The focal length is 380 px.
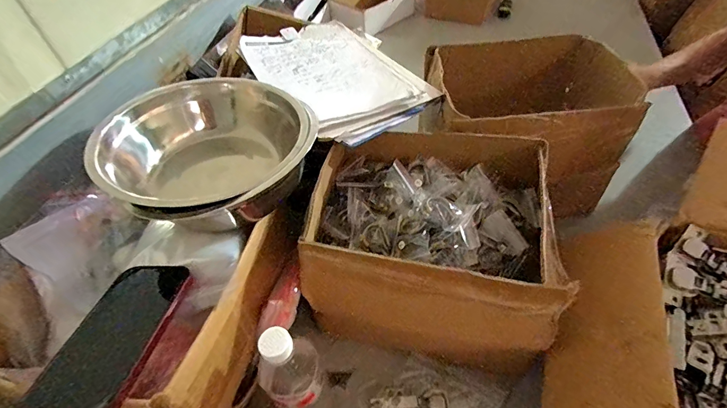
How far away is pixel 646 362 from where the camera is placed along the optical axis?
0.394 metres

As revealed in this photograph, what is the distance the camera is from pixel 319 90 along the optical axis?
0.613 metres

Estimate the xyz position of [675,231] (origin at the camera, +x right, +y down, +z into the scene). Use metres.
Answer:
(0.394, 0.034, 0.484)

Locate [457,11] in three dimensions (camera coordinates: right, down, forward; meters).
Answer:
(0.308, -0.633, 1.261)

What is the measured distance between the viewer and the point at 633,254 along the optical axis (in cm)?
49.1

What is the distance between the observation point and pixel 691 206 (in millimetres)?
475

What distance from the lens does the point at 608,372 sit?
1.354ft

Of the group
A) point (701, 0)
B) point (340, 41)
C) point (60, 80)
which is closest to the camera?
point (60, 80)

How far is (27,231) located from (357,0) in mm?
1201

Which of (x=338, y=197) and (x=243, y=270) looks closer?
(x=243, y=270)

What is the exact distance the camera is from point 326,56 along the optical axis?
0.682 metres

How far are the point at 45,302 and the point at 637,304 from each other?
694 mm

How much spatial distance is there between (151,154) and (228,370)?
0.289m

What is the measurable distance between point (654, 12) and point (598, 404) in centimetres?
149.2

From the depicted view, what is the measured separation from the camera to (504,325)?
1.403ft

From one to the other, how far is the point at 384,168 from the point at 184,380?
358mm

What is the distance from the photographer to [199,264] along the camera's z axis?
1.379ft

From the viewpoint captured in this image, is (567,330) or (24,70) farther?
(567,330)

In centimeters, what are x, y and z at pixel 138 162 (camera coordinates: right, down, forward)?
(-28.3, -5.2, 48.3)

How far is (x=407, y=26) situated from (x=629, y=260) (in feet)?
3.311

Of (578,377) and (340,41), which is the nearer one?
(578,377)

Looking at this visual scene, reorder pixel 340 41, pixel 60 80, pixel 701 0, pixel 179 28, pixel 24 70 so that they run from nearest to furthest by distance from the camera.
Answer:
pixel 24 70, pixel 60 80, pixel 179 28, pixel 340 41, pixel 701 0

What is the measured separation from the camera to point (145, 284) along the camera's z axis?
1.349ft
